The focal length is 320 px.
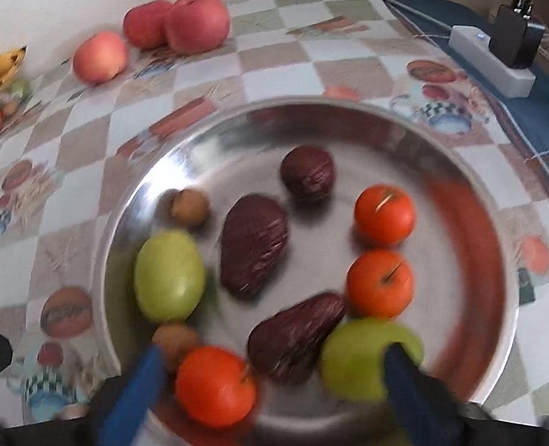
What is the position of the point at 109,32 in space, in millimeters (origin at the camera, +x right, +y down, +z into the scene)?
(-196, -239, 306)

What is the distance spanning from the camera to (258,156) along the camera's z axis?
0.742 feet

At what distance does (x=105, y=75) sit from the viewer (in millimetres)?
321

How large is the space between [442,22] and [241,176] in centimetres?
39.2

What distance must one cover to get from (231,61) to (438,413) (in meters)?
0.332

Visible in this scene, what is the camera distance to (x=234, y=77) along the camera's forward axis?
0.278 meters

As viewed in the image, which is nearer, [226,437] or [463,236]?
[226,437]

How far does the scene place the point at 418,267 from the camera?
17.5cm

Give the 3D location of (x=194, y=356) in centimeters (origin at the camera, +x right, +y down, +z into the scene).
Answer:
(-3.6, 6.0, 13.4)

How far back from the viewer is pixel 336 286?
6.94 inches

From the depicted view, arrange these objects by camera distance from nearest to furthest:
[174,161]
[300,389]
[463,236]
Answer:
[300,389]
[463,236]
[174,161]

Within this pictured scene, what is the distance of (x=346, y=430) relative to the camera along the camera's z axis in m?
0.129

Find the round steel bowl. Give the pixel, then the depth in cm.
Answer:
[476, 225], 16.2 cm

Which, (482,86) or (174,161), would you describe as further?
(482,86)

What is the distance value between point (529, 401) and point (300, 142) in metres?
0.229

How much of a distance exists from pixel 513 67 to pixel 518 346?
28.4cm

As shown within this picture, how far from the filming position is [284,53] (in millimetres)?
292

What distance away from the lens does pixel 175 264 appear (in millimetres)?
156
